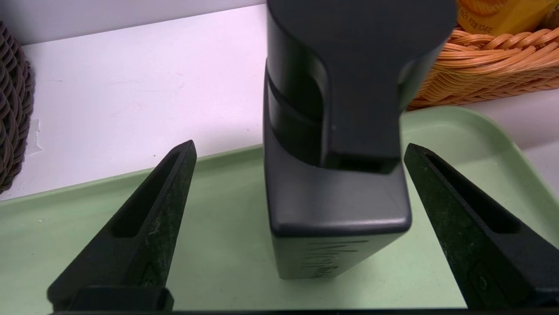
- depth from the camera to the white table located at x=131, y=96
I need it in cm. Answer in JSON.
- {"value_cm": 22.2}
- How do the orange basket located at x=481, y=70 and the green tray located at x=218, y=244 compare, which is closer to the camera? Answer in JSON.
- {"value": "orange basket"}
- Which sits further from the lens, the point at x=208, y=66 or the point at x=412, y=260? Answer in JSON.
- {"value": "point at x=208, y=66"}
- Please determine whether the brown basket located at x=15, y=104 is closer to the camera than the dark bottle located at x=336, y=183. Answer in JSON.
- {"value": false}
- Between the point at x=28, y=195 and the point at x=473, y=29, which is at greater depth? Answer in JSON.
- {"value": "point at x=473, y=29"}
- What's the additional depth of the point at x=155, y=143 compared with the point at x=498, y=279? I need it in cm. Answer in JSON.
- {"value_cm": 12.9}
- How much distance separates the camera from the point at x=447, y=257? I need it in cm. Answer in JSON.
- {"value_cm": 9.4}
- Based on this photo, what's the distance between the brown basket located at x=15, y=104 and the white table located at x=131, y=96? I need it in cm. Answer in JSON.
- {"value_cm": 7.3}
